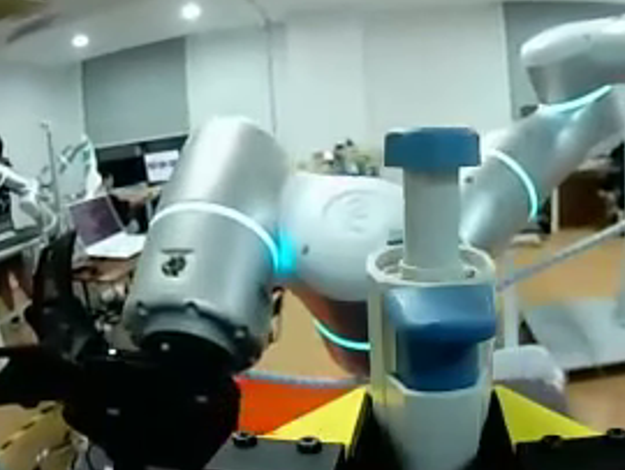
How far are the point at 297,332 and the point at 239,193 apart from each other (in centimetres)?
275.3

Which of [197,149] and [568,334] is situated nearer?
[197,149]

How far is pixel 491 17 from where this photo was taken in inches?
186.78

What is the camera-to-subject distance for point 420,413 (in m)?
0.094

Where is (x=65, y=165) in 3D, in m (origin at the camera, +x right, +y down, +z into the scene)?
(-1.803, -0.458, 3.204)

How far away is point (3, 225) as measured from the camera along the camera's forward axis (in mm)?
3127

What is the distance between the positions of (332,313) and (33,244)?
3.193 m

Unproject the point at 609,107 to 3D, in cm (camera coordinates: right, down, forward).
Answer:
(35.0, -15.3, 49.4)

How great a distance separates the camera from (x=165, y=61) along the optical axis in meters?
5.682

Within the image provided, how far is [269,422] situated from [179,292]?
43.9 cm

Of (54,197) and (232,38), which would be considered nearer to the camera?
(54,197)

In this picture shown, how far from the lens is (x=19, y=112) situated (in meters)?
5.012

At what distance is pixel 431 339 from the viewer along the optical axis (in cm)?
8.7

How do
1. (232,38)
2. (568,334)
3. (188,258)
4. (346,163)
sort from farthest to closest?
(232,38), (346,163), (568,334), (188,258)

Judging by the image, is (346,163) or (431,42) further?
(431,42)

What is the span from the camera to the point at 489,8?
4.726m

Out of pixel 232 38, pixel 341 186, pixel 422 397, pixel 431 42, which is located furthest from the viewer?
pixel 232 38

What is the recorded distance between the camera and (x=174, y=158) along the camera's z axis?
5.780 meters

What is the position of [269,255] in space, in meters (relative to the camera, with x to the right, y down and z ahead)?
(-0.030, 0.014, 0.338)

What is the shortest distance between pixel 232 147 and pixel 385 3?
5.121 metres

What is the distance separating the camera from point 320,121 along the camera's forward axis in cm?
521.5

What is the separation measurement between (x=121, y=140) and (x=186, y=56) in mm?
1373

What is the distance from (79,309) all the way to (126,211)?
3786 mm
